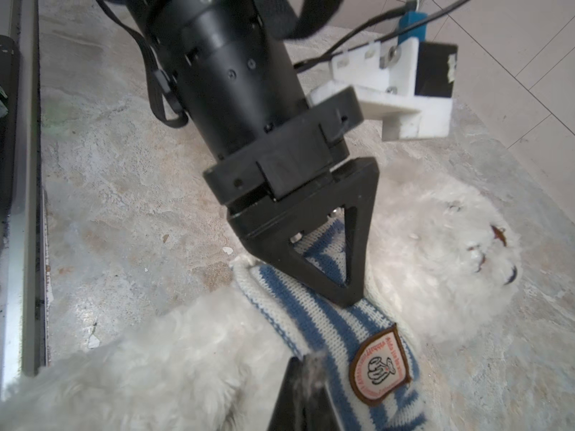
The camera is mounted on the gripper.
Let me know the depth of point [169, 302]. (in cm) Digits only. 19.3
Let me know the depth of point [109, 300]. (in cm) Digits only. 18.5
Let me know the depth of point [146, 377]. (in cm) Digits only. 10.9
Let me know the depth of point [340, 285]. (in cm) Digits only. 12.6
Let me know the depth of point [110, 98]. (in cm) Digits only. 28.6
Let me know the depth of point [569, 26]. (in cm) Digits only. 41.3
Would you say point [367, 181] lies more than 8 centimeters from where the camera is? Yes.
